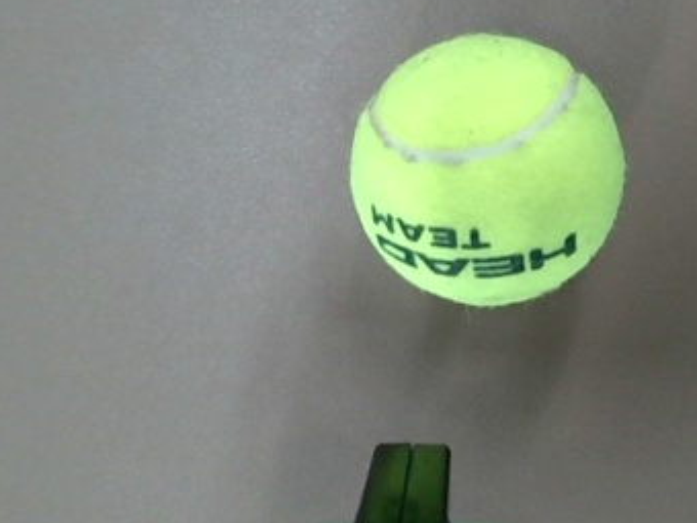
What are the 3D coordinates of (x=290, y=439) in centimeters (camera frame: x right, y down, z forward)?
(-1.6, 5.2, 24.3)

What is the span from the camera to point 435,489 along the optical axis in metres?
0.146

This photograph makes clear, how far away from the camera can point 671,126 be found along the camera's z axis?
21.4 centimetres

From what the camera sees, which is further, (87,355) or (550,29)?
(87,355)

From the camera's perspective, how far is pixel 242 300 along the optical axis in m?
0.237

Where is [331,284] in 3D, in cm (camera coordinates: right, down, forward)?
(-0.4, 0.6, 23.3)

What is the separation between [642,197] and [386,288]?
78mm

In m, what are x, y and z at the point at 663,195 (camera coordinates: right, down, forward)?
(0.090, -0.019, 0.218)

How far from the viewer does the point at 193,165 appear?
0.759ft

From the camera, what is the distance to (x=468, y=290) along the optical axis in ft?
0.602

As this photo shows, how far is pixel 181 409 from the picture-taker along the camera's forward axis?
24.5cm

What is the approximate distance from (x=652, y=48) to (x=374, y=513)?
0.488 feet

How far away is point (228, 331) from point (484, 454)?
0.273 feet

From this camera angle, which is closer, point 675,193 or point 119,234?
point 675,193

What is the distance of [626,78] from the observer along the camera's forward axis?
0.698 ft

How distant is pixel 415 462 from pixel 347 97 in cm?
10.8

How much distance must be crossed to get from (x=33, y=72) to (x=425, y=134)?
0.124 meters

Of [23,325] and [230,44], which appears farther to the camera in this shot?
[23,325]

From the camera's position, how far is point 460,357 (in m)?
0.233

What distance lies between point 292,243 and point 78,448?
0.088 meters

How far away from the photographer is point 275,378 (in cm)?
24.0
